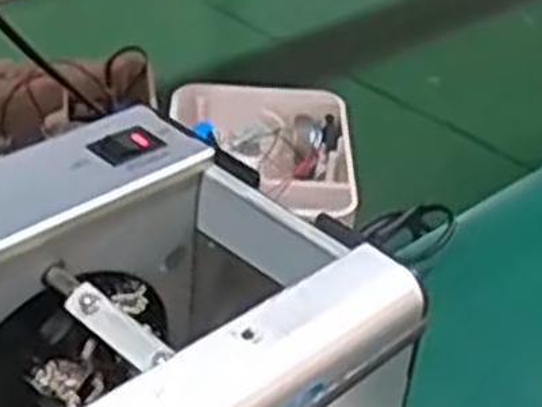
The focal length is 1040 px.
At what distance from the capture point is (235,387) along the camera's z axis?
248 millimetres

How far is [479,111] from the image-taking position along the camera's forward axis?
0.82 meters

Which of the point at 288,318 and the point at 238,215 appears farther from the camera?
the point at 238,215

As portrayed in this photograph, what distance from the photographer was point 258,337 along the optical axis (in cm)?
25.6

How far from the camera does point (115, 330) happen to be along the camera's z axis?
10.89 inches

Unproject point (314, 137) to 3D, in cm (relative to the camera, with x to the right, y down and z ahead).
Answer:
(2.4, -3.6, 57.2)

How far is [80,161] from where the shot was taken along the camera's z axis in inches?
12.31

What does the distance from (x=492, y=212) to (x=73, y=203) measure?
35.1 cm

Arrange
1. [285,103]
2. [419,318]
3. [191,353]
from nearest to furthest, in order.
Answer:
[191,353]
[419,318]
[285,103]

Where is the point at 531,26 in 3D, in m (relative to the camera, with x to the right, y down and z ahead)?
(0.200, -0.135, 0.797)

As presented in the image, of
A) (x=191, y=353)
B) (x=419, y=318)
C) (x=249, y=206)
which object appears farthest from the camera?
(x=249, y=206)

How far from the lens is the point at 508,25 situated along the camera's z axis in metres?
0.80

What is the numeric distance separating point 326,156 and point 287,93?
0.151 feet

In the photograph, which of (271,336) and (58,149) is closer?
(271,336)

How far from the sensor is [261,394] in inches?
9.87

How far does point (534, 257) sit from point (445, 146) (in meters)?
0.12

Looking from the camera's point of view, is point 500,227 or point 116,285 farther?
point 500,227

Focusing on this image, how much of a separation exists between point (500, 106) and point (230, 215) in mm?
551

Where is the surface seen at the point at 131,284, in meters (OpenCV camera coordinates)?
(-0.044, 0.026, 0.329)

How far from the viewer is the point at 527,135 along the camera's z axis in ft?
2.73

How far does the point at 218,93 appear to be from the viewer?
0.60 meters

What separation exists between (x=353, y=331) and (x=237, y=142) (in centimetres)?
30.9

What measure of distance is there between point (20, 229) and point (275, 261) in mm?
75
